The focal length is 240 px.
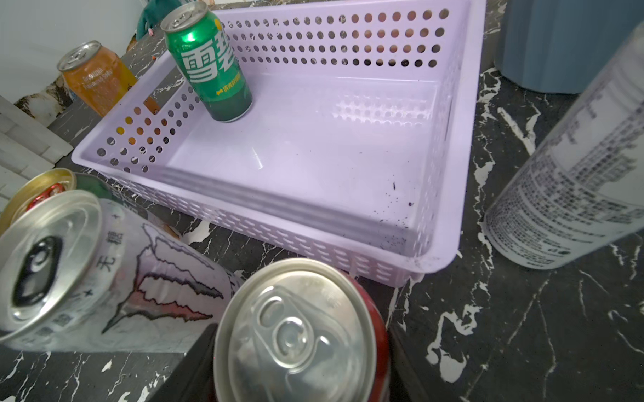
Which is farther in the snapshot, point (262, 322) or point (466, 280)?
point (466, 280)

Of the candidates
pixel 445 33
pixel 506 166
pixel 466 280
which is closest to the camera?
pixel 466 280

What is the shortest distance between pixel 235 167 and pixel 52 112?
54.4 centimetres

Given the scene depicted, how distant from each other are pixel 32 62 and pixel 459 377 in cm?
82.1

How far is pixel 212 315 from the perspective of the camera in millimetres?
136

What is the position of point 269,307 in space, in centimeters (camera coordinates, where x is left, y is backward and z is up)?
(1.9, -8.2, -3.5)

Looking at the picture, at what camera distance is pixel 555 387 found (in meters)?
0.156

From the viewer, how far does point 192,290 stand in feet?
0.399

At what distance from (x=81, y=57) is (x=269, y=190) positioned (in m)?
0.261

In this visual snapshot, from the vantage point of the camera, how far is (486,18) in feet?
1.119

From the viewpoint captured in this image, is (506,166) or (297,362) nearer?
(297,362)

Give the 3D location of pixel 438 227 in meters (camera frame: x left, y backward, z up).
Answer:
(-0.061, -0.131, -0.013)

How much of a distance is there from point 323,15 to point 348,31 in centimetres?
3.4

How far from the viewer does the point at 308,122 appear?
300mm

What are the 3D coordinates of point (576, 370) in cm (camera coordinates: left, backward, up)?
(-15.6, -15.9, -9.7)

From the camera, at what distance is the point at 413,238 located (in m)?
0.211

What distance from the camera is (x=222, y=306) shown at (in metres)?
0.146

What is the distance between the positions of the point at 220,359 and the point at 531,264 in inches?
8.08

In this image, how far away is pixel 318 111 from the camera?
30.7cm

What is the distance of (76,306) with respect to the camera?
0.246ft

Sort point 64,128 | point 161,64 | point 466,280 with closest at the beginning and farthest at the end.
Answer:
point 466,280, point 161,64, point 64,128

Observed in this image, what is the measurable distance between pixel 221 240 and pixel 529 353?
25.7 centimetres

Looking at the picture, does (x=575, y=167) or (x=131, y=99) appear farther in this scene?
(x=131, y=99)
